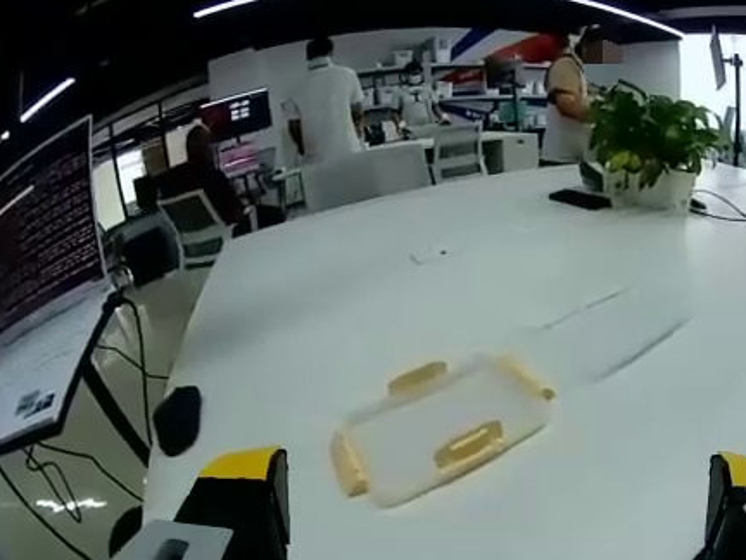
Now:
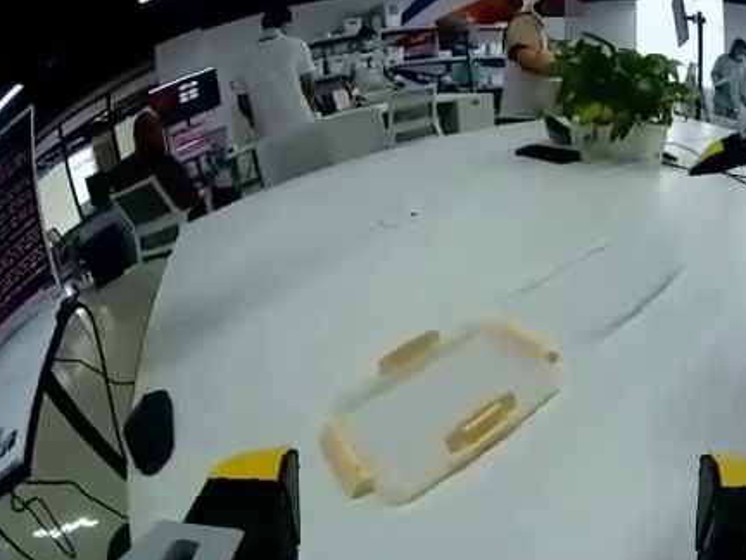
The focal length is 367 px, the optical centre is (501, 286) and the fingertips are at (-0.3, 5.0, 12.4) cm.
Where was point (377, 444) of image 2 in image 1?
[377, 453]
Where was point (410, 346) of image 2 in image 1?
[418, 373]
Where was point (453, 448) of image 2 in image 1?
[440, 464]
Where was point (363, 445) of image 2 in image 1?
[366, 453]
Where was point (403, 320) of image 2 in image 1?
[417, 347]
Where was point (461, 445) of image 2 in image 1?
[447, 462]
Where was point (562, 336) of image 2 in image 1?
[560, 375]
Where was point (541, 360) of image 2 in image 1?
[536, 396]
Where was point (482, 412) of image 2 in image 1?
[469, 435]
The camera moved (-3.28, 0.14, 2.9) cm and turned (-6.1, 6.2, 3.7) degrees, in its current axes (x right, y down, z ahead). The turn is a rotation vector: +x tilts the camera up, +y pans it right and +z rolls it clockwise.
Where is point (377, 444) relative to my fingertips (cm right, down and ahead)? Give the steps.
Same point in image 1: (377, 453)
Lens distortion: large, but it has little effect on this depth
Corrected for the turn = (377, 453) rotated by (6.1, -6.2, -3.7) degrees = (347, 422)
Disparity in x = 347 - 377 = -30 px
Pixels from centre = 347 - 501 = -154 px
Depth = (focal length * move right - pixels from centre * move ahead) / disparity = (367 * (-3.28) - (-154) * 2.9) / (-30) = (-1203.76 - (-446.6)) / (-30) = -757.16 / (-30) = 25.2 cm
Right of the camera: about -9.6 cm
Down from the camera: about 12.0 cm
From the fingertips = (right, down, depth) - fingertips = (-9.6, 12.0, 25.2) - (-0.3, 5.0, 12.4) = (-9.3, 7.0, 12.8) cm
Between the fingers? no
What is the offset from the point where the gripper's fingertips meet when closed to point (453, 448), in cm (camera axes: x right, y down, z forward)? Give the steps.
Same point in image 1: (440, 464)
Lens distortion: large, but it has little effect on this depth
Corrected for the turn = (440, 464) rotated by (6.1, -6.2, -3.7) degrees = (412, 426)
Disparity in x = 412 - 453 = -41 px
Pixels from centre = 412 - 501 = -89 px
Depth = (focal length * move right - pixels from centre * move ahead) / disparity = (367 * (-3.28) - (-89) * 2.9) / (-41) = (-1203.76 - (-258.1)) / (-41) = -945.66 / (-41) = 23.1 cm
Right of the camera: about -3.3 cm
Down from the camera: about 10.9 cm
From the fingertips = (right, down, depth) - fingertips = (-3.3, 10.9, 23.1) - (-0.3, 5.0, 12.4) = (-3.0, 5.9, 10.7) cm
Between the fingers? no
